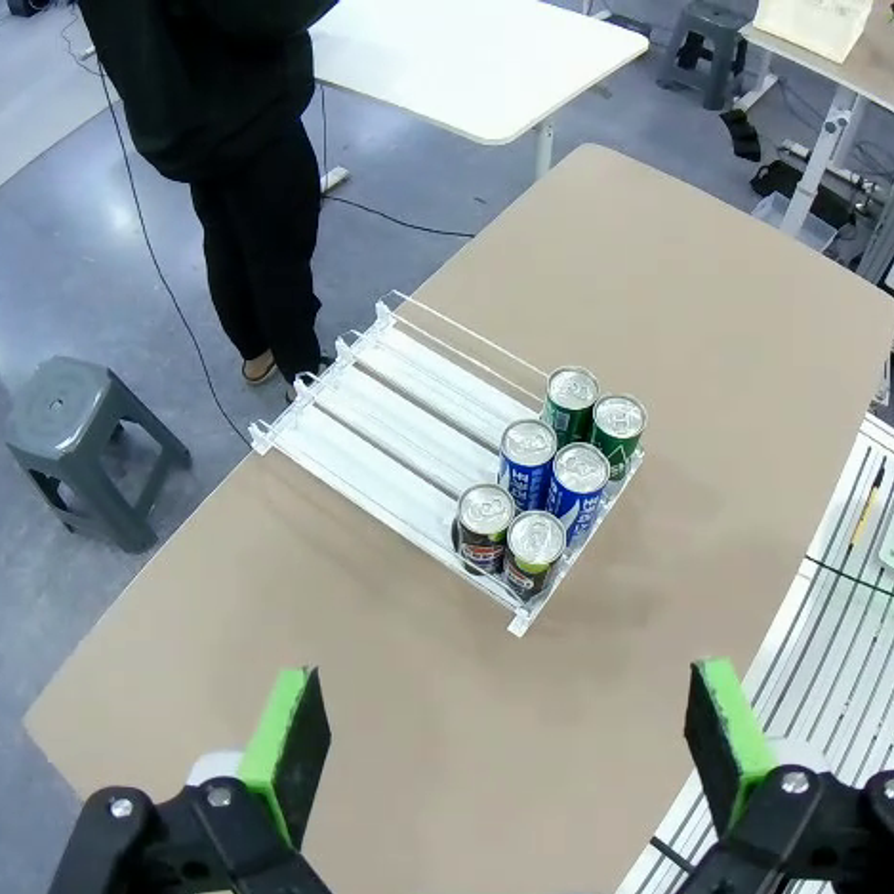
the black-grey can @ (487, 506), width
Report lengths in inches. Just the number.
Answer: 1.7
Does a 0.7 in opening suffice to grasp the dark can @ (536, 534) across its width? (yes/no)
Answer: No.
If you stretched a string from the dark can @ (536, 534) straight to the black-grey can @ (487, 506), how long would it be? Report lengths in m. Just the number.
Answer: 0.051
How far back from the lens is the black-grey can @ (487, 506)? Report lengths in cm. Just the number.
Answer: 60.9
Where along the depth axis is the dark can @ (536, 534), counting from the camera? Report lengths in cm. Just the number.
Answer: 59.8
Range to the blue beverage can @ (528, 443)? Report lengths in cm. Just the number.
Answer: 62.3
